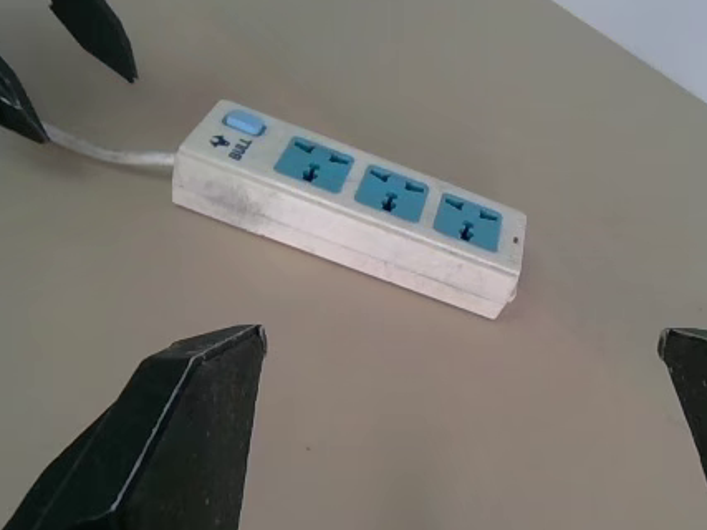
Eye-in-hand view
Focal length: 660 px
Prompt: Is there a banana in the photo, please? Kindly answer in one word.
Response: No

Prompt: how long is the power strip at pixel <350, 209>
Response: 175 millimeters

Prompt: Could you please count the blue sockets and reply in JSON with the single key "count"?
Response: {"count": 3}

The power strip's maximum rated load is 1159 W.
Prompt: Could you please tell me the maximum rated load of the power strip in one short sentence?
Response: The power strip's maximum rated load is 1159 W.

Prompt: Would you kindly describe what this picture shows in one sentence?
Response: A white power strip with three blue sockets and a light blue switch lies on a plain beige surface, with dark gripper fingers visible around the edges.

